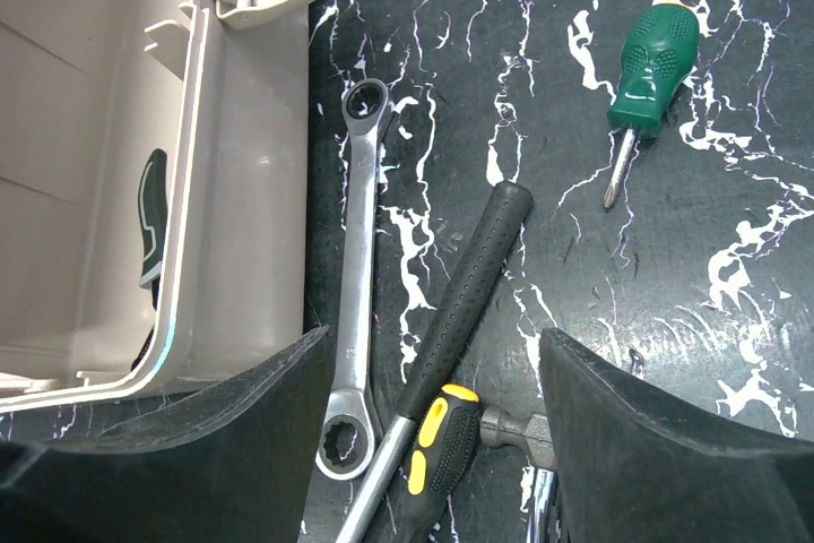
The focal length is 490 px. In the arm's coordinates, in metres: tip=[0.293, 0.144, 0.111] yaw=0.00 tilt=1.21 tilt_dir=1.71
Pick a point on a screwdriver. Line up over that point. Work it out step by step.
Screwdriver: pixel (444, 446)
Spot straight below the gripper: (508, 374)
Offset right in the picture: about -0.025 m
Offset up in the picture: about -0.032 m
Picture right, in the arm's axes = (cos(yaw), sin(yaw)) = (cos(0.00), sin(0.00)) = (1.000, 0.000)
Picture up, in the arm's axes = (-sin(yaw), cos(yaw)) = (0.000, 1.000)
Move = offset right * picture right + offset up * picture up = -0.025 * (1.000, 0.000) + (-0.032) * (0.000, 1.000) = (-0.025, -0.032) m
New position = tip + move = (0.293, 0.144) + (-0.025, -0.032) = (0.268, 0.112) m
Length of the move = sqrt((-0.025)^2 + (-0.032)^2) = 0.041 m
Lined up before the move (within 0.02 m)? 0.041 >= 0.02, so no
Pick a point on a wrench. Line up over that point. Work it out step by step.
Wrench: pixel (351, 417)
Spot straight below the gripper: (508, 374)
Offset right in the picture: about -0.078 m
Offset up in the picture: about -0.019 m
Picture right, in the arm's axes = (cos(yaw), sin(yaw)) = (cos(0.00), sin(0.00)) = (1.000, 0.000)
Picture up, in the arm's axes = (-sin(yaw), cos(yaw)) = (0.000, 1.000)
Move = offset right * picture right + offset up * picture up = -0.078 * (1.000, 0.000) + (-0.019) * (0.000, 1.000) = (-0.078, -0.019) m
New position = tip + move = (0.293, 0.144) + (-0.078, -0.019) = (0.215, 0.125) m
Length of the move = sqrt((-0.078)^2 + (-0.019)^2) = 0.080 m
Lined up before the move (within 0.02 m)? 0.080 >= 0.02, so no
